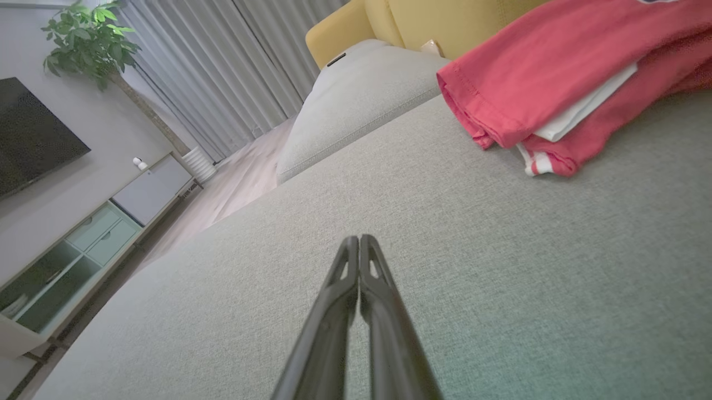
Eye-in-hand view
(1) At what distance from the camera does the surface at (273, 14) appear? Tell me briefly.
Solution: Close to 311.6 centimetres.
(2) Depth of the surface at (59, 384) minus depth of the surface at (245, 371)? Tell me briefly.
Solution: Roughly 15.1 centimetres.
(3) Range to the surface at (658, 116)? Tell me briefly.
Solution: 17.5 centimetres from the camera.
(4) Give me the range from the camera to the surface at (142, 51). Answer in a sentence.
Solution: Its depth is about 322.0 centimetres.
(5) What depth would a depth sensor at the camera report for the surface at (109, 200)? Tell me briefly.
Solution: 204.0 centimetres from the camera.
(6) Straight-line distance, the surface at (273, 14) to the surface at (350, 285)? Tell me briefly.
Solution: roughly 400.7 centimetres
